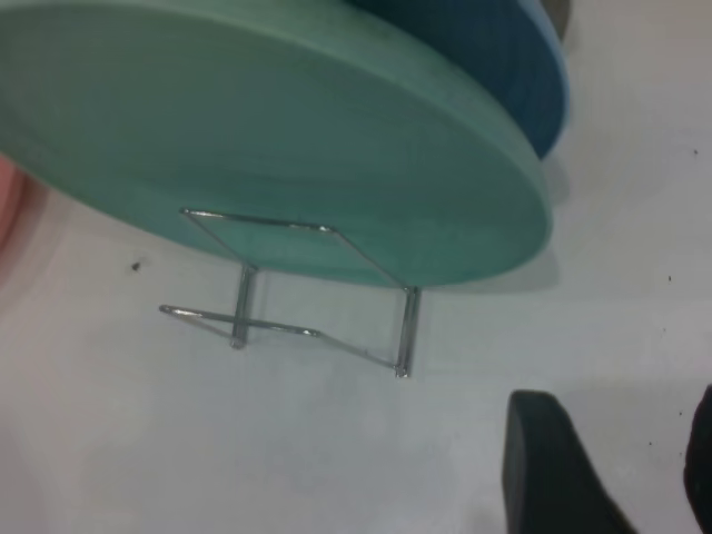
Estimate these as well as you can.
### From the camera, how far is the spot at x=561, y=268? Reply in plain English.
The depth of the spot at x=561, y=268 is 31 cm.

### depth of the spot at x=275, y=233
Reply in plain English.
From the look of it, the spot at x=275, y=233 is 29 cm from the camera.

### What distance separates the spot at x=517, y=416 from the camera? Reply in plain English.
The distance between the camera and the spot at x=517, y=416 comes out to 11 cm.

